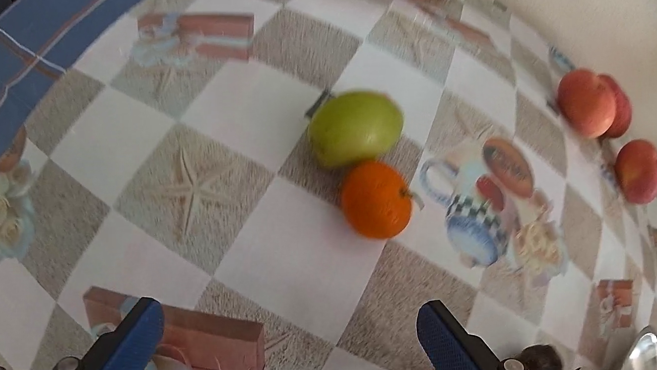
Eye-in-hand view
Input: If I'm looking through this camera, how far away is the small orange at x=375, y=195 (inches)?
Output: 4.8 inches
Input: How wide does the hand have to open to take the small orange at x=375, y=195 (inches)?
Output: 1.2 inches
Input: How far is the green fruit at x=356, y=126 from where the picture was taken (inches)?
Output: 5.0 inches
